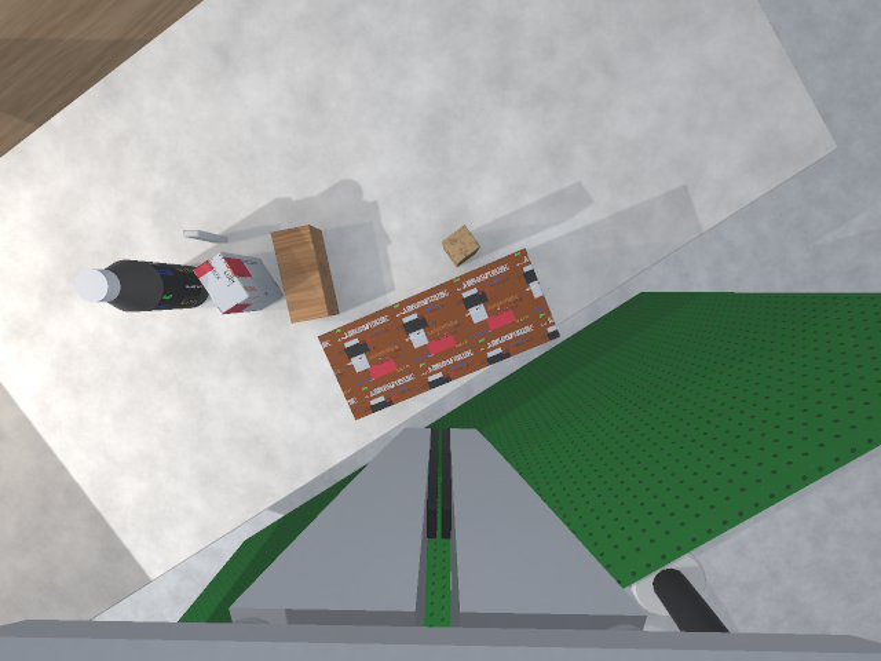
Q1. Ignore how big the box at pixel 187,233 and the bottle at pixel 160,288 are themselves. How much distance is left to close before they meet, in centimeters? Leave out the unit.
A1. 4

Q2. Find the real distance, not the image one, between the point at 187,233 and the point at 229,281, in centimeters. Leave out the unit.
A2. 8

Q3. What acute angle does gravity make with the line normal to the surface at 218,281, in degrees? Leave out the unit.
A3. 0

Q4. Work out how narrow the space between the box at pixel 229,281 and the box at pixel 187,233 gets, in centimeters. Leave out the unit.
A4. 4

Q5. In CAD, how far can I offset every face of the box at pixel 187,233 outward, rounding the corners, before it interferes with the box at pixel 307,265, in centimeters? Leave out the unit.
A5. 7

